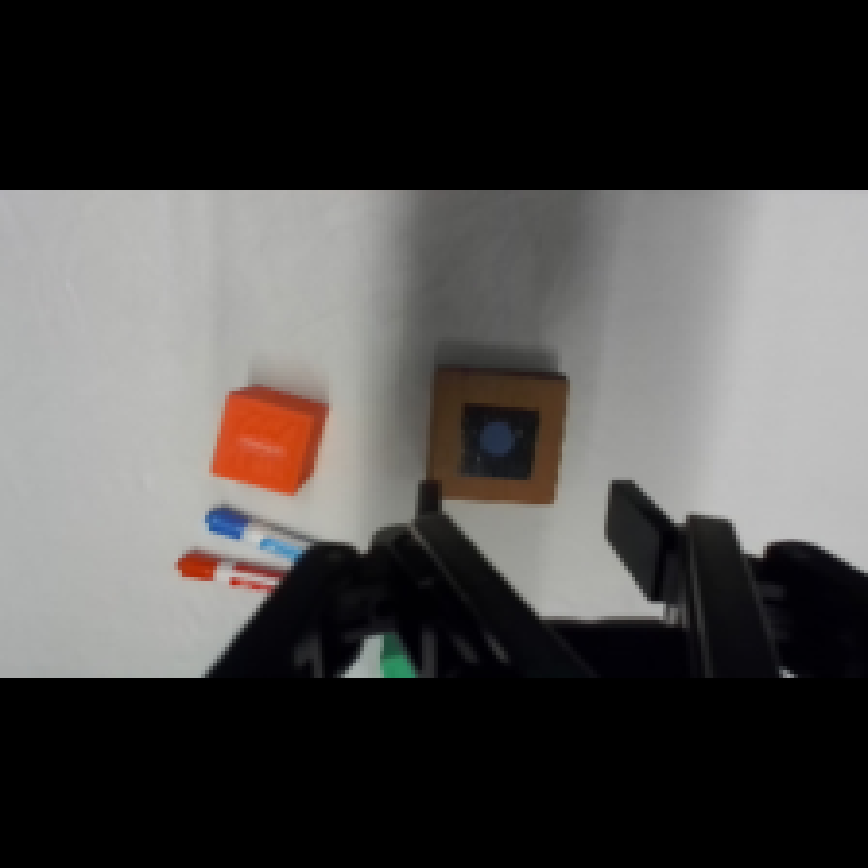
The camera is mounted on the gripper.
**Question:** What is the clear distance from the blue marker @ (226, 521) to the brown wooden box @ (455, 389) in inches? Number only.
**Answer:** 4.4

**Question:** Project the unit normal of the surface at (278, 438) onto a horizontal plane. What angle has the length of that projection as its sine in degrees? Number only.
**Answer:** 1

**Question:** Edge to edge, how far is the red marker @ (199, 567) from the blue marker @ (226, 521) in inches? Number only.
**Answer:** 0.5

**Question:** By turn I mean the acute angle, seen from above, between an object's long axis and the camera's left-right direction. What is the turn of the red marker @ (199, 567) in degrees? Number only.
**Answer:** 15

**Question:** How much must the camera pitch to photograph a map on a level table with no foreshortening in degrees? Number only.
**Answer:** 10

